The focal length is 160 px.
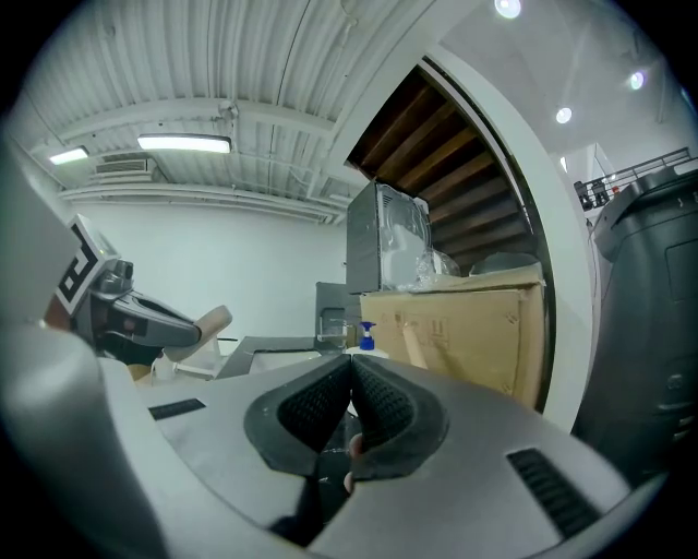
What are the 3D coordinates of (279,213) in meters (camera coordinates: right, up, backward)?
(-1.170, 1.019, -2.497)

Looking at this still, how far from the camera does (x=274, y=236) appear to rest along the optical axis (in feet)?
8.243

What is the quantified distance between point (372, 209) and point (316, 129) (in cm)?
107.7

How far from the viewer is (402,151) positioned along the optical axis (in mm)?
1386

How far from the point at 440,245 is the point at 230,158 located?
10.184ft

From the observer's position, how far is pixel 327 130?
4.245 ft

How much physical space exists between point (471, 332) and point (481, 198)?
1644mm

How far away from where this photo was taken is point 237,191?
1.919 meters

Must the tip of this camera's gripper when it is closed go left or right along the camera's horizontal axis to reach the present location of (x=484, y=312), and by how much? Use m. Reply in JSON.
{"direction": "right", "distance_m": 0.228}

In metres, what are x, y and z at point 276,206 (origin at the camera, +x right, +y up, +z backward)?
(-1.146, 1.055, -2.308)

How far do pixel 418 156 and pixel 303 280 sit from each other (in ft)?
7.493

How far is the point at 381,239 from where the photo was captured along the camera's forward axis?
103.6cm

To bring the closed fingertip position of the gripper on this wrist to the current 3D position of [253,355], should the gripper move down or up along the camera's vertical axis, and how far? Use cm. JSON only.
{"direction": "down", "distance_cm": 28.2}

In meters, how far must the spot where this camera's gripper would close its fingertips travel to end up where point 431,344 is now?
0.298

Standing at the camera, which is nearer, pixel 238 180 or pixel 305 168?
pixel 305 168

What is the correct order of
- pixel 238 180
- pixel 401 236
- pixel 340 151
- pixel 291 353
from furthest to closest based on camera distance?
1. pixel 238 180
2. pixel 340 151
3. pixel 401 236
4. pixel 291 353

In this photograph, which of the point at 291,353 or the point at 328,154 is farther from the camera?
the point at 328,154

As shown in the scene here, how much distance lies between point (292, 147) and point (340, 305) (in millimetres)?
2335

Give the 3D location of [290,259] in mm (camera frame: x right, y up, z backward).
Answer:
(-976, 260, -2573)

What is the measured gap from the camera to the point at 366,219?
1.160m

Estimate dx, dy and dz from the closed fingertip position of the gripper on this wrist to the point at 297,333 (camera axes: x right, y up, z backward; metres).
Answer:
(-0.828, -0.852, -2.310)

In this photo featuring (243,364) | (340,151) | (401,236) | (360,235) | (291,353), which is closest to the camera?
(243,364)

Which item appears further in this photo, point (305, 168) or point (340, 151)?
point (305, 168)

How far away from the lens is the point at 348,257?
4.564ft

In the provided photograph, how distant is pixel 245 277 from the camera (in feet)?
7.352

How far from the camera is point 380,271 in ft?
3.273

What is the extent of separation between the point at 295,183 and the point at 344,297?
1986 mm
